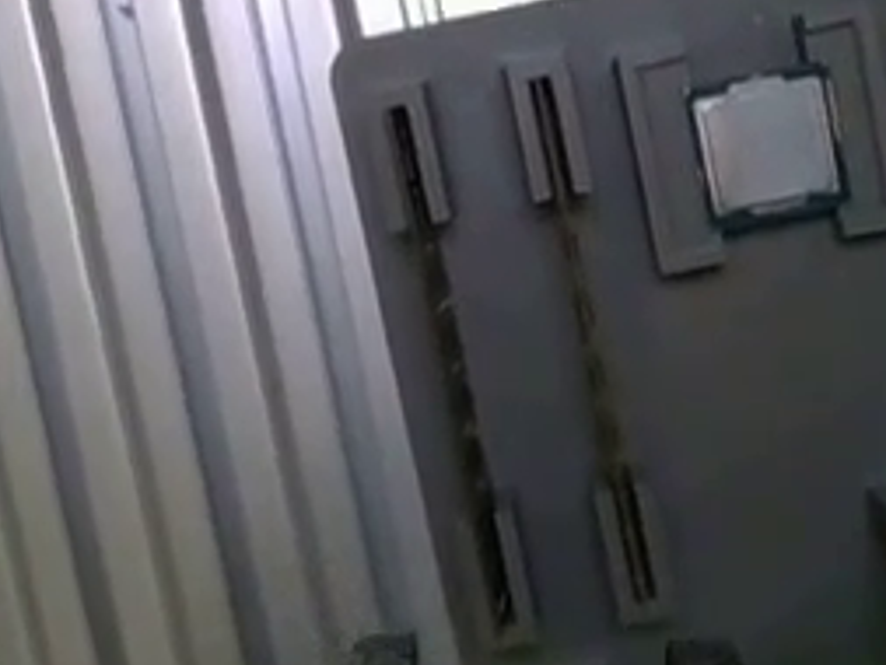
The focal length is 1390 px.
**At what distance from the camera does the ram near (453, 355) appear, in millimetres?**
About 361 mm from the camera.

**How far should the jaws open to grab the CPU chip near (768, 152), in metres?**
Best guess: 0.034 m.

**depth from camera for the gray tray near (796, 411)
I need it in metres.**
Around 0.361 m.

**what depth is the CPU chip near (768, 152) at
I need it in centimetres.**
Around 34.4 cm.

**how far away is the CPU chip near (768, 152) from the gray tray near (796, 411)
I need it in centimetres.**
About 6.9 cm, straight-line.

